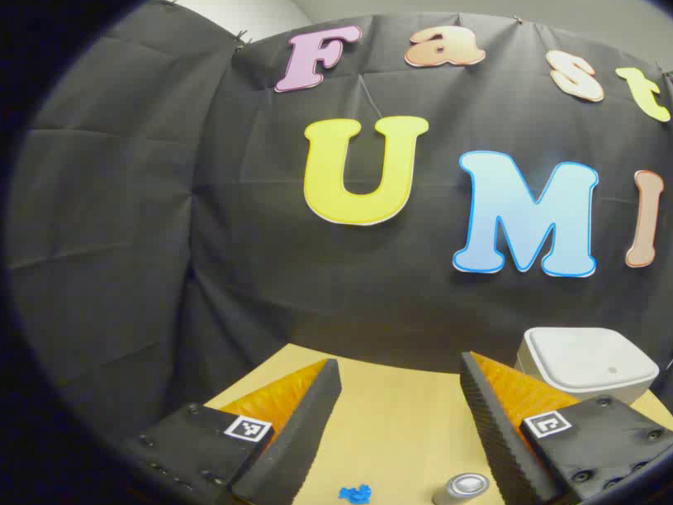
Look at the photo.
camera depth of the point at (405, 221) = 25.4 inches
Euclidean distance the point at (209, 380) to the point at (196, 312) = 14.0 inches
nearer item, the point at (209, 380) vs the point at (183, 137) = the point at (183, 137)
Distance (the point at (183, 137), the point at (239, 214)) = 17.4 inches
nearer the camera, the point at (463, 288) or the point at (219, 316) = the point at (463, 288)
